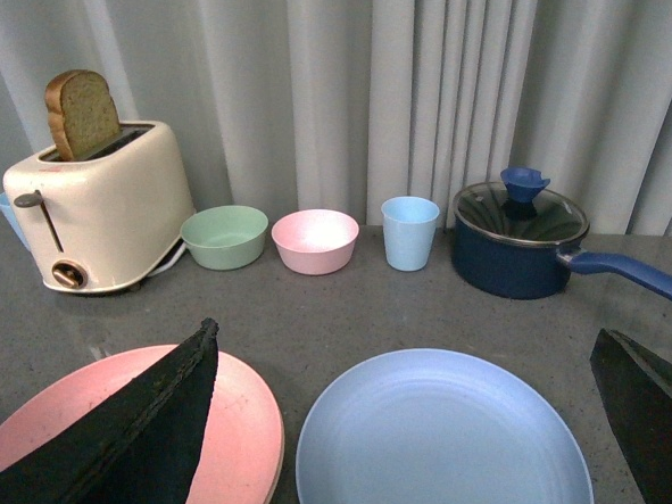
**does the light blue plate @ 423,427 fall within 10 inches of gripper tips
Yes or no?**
No.

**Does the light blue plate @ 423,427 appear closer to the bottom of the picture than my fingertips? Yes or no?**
Yes.

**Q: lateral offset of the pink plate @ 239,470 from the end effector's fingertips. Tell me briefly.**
About 4.2 inches to the left, I think.

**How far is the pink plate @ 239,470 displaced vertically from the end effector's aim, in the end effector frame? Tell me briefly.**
Should be 10.5 inches down.

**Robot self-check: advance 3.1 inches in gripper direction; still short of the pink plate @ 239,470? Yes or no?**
Yes.

